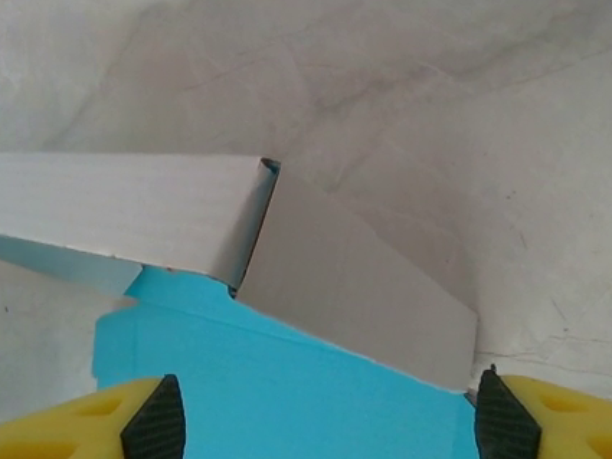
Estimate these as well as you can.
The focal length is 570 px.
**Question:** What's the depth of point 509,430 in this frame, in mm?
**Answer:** 80 millimetres.

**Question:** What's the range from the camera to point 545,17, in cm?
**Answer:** 19.2 centimetres.

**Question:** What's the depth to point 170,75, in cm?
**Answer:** 31.3 centimetres.

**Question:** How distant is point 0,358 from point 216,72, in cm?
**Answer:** 28.6 centimetres.

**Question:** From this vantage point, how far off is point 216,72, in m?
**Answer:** 0.292 metres.

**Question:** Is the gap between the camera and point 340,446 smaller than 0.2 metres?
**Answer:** No.

